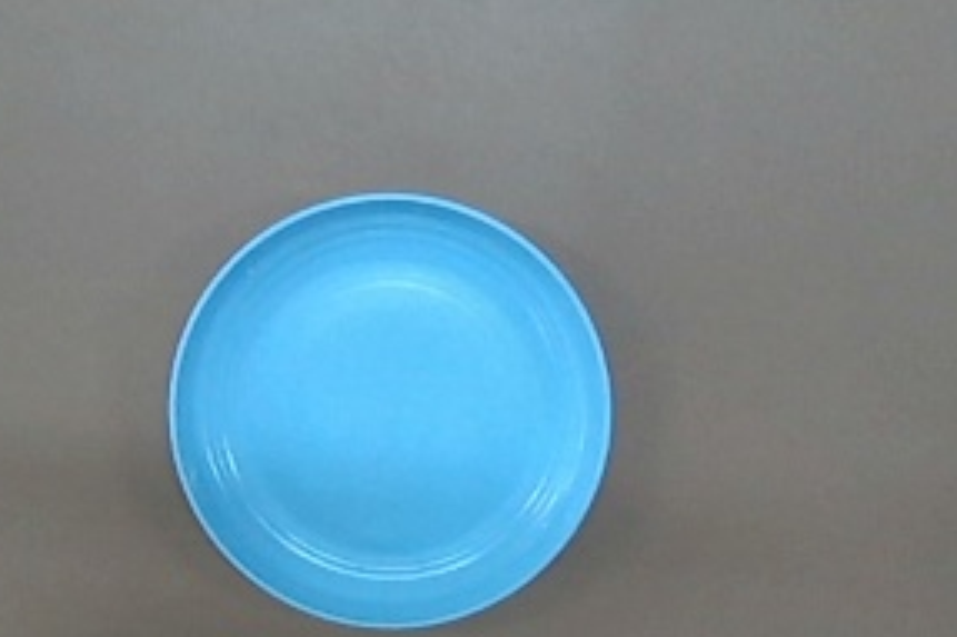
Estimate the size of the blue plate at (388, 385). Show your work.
Real span ~ 19.6 cm
Opposite edges: (171, 410), (608, 410)
Span in the image = 608 - 171 = 437 px
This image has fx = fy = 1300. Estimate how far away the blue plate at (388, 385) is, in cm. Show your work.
Depth = focal length * real span / span in the image = 1300 * 19.6 / 437 = 58.3 cm
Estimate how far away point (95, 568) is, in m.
0.620
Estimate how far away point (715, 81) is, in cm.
56.8
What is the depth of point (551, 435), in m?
0.592
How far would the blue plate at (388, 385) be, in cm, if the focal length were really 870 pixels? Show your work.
Depth = focal length * real span / span in the image = 870 * 19.6 / 437 = 39.0 cm
